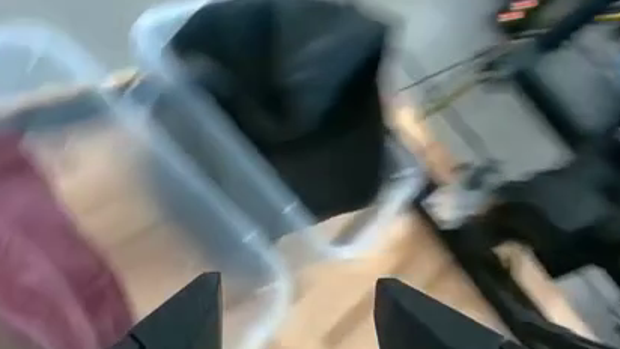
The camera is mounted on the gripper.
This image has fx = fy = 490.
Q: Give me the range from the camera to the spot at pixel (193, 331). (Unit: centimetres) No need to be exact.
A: 7
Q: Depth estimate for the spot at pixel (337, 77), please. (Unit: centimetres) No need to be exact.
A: 57
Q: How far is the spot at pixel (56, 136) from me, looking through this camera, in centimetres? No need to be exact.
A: 46
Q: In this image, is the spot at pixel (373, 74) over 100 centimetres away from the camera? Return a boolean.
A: False
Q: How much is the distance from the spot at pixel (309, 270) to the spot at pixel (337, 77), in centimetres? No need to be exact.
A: 23
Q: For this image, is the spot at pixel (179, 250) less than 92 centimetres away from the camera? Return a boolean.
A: True
